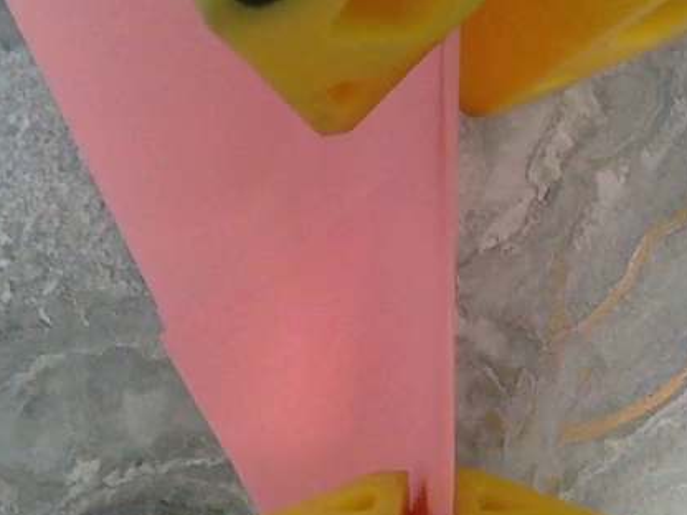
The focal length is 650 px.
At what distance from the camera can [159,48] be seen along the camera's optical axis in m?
0.122

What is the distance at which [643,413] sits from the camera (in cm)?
9.8

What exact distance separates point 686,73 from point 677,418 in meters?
0.058

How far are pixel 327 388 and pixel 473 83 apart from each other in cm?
5.3

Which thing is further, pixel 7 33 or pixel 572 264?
pixel 7 33

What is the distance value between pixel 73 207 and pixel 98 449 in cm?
4.3

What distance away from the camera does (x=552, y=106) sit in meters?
0.109

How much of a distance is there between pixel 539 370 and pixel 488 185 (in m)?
0.032

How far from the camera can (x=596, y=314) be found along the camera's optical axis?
0.101m

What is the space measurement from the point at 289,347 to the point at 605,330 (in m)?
0.052

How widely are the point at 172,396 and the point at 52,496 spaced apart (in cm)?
2.6

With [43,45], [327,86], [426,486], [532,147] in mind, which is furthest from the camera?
[43,45]

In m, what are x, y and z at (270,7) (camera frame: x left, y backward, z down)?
(0.005, -0.045, -0.017)

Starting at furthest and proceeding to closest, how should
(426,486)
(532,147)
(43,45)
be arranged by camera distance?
(43,45) → (532,147) → (426,486)

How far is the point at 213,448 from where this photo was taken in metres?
0.110

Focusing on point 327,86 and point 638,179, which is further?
point 638,179

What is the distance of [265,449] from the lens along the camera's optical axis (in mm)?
107

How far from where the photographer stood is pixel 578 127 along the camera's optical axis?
107 millimetres

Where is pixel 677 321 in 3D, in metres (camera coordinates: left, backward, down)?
(-0.054, -0.099, 0.010)

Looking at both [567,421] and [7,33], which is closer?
[567,421]

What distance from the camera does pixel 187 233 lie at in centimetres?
11.6

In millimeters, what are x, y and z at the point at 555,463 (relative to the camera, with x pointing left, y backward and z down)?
(-33, -99, 33)

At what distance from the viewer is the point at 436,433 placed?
9.9 centimetres
